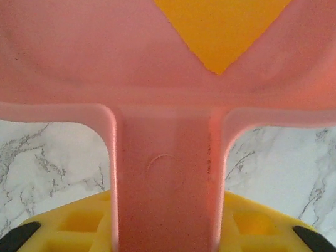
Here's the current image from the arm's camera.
The direct distance between the orange scrap seen at (222, 10) and the surface at (92, 205) works out to 7.9 centimeters.
From the viewpoint of this photo, the orange scrap seen at (222, 10) is 8.7 centimeters away.
Of the surface at (114, 184) and the surface at (96, 162), the one with the larger depth is the surface at (96, 162).
